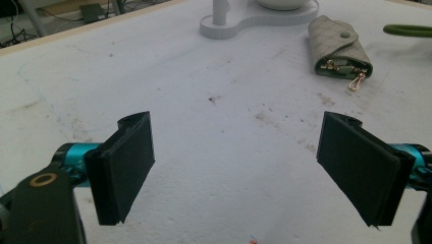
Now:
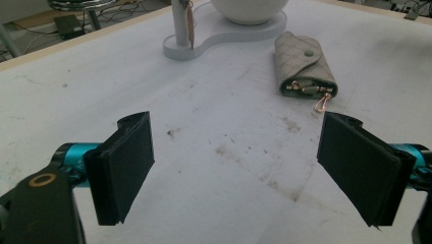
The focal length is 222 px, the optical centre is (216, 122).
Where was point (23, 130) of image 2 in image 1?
[79, 90]
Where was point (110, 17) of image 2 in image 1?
[132, 7]
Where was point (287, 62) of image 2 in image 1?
[323, 42]
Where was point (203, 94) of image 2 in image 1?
[240, 69]
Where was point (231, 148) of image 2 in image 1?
[270, 116]
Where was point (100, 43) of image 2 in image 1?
[139, 21]
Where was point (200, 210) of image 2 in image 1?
[244, 163]
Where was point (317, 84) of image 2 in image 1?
[352, 64]
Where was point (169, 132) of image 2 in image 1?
[210, 99]
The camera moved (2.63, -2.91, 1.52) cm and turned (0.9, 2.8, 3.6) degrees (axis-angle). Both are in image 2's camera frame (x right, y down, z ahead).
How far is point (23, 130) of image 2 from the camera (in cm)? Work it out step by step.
In image 1: (79, 90)
Lens distortion: small
Corrected for the turn = (79, 90) rotated by (-0.9, -2.8, -3.6) degrees = (62, 102)
Parallax in x = 62 − 23 = 39 px
Pixels from centre = 62 − 216 = -154 px
Depth = (focal length × move right − pixels from centre × move ahead) ÷ parallax = (222 × 2.63 − (-154) × 1.52) ÷ 39 = (583.86 − (-234.08)) ÷ 39 = 817.94 ÷ 39 = 21.0 cm
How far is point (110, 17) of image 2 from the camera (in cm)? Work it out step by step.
In image 1: (132, 7)
Lens distortion: small
Corrected for the turn = (132, 7) rotated by (-0.9, -2.8, -3.6) degrees = (113, 15)
Parallax in x = 113 − 110 = 3 px, too small to triangulate
Depth ≈ 201.7 cm
